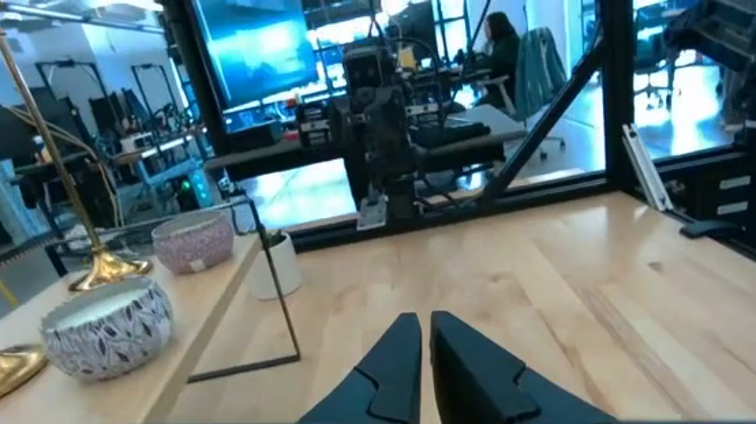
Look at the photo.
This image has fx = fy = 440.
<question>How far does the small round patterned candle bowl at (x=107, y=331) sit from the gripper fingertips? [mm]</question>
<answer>180 mm</answer>
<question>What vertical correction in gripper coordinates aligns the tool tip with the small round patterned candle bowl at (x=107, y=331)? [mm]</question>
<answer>down: 56 mm</answer>
